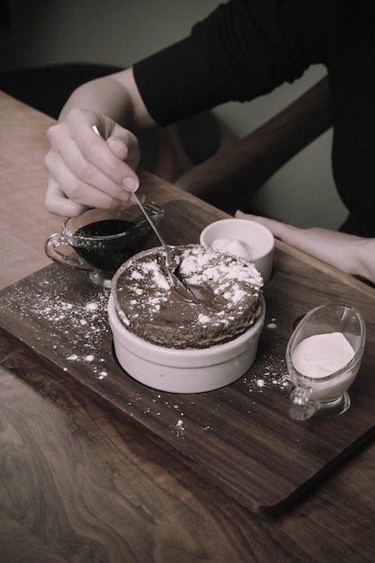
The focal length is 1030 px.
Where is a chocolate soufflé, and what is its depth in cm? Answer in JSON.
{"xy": [183, 315], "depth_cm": 64.9}
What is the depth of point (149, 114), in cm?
97.0
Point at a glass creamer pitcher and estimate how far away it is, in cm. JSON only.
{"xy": [325, 374], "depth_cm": 63.3}
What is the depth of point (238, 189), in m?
1.014
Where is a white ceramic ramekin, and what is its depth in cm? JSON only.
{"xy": [185, 361], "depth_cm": 64.0}
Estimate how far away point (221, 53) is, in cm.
92.8
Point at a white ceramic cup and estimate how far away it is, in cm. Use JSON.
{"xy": [246, 236], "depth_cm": 79.6}
